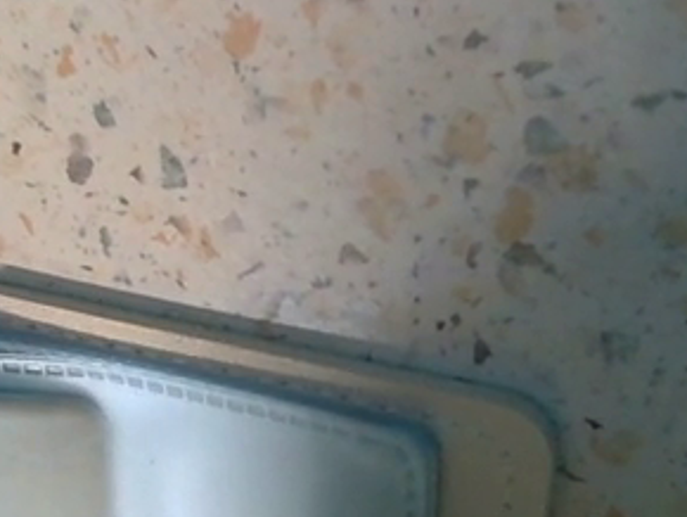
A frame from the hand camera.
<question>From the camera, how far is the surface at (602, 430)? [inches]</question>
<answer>Around 3.0 in.</answer>
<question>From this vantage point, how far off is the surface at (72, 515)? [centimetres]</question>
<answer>That's 9.5 cm.</answer>
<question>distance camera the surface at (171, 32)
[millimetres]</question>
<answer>About 80 mm.</answer>
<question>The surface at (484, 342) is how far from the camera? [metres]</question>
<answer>Roughly 0.077 m from the viewpoint.</answer>
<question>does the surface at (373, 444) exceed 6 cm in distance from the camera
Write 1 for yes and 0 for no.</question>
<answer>1</answer>
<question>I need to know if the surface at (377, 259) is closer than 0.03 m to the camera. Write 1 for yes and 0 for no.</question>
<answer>0</answer>
